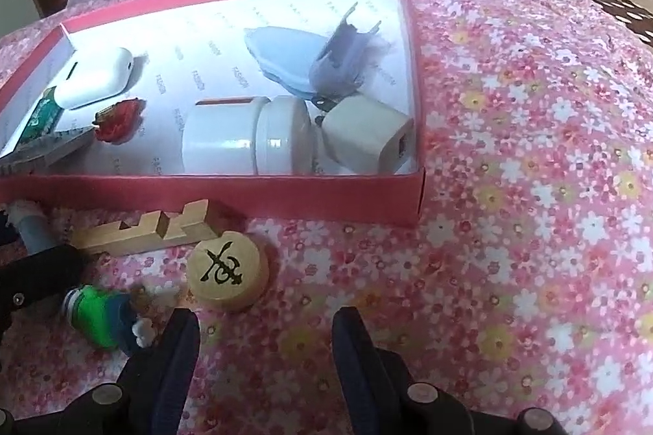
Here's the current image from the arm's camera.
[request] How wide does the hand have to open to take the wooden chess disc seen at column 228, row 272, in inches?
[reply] About 1.2 in.
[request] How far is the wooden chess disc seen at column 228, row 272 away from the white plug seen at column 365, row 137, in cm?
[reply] Around 7.1 cm, point to point.
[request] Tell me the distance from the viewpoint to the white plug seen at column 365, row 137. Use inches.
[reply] I'd say 5.7 in.
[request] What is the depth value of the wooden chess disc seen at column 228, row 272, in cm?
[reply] The camera is 14.2 cm from the wooden chess disc seen at column 228, row 272.
